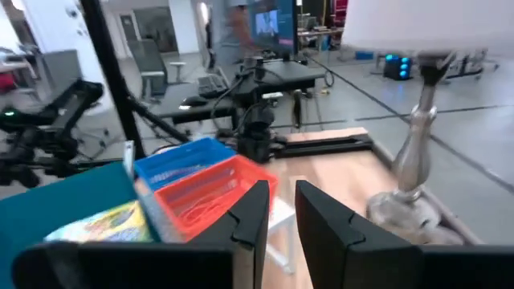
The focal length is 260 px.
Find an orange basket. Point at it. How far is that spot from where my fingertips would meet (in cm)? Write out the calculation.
Where the fingertips would meet: at (282, 190), depth ≈ 10.9 cm
Orange basket: at (198, 197), depth ≈ 42.1 cm
Ahead = object depth - fingertip depth = 42.1 - 10.9 = 31.2 cm
Right of the fingertips ≈ -10.5 cm
Down from the fingertips ≈ 6.6 cm
Total distance = √(ahead² + right² + down²) = √(31.2² + (-10.5)² + 6.6²) = 33.6 cm
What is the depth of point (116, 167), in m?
0.445
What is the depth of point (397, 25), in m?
0.299
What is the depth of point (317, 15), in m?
4.710
